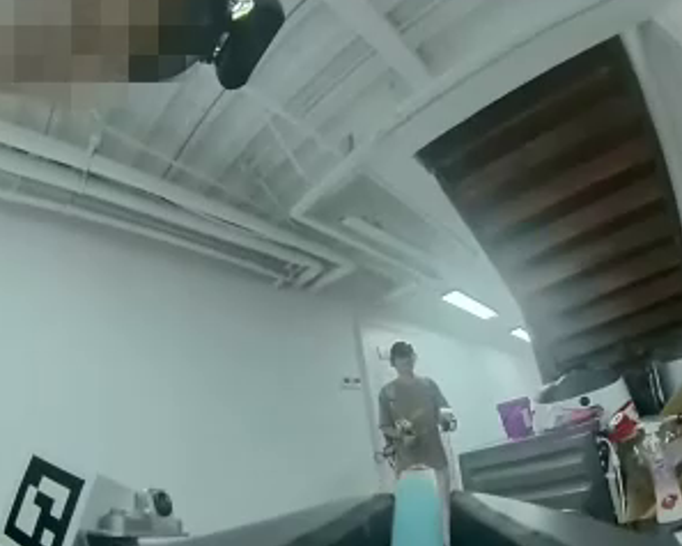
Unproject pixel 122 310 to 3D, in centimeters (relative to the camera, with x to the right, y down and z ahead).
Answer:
(-121.8, 17.7, 185.3)

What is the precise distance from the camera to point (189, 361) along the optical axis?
195.0cm

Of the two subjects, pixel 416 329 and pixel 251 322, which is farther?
pixel 416 329

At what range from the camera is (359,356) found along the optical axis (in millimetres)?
2776

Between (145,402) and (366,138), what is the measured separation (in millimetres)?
1738

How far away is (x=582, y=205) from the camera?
1.837 meters

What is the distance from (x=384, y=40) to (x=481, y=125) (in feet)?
2.453

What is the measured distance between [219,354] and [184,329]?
251mm

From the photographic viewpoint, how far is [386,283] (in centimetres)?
340.5

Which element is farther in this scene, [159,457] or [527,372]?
[527,372]

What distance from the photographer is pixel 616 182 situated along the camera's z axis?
1663mm

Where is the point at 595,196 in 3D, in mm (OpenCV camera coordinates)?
(1530, -532, 1771)

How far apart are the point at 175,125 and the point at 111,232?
0.751 meters

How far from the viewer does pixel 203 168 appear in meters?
2.043

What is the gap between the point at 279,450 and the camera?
199.2 centimetres

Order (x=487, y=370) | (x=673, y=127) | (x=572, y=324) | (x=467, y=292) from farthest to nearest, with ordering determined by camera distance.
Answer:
(x=487, y=370), (x=467, y=292), (x=572, y=324), (x=673, y=127)

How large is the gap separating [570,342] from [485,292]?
1.146m

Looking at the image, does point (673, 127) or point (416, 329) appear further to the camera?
point (416, 329)

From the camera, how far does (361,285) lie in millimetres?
3196

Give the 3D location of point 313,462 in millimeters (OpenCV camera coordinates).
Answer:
(-220, 1218, 2082)

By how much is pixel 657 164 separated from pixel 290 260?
2.379 meters

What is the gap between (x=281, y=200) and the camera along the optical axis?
2.341m

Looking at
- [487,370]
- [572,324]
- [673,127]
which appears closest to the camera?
[673,127]
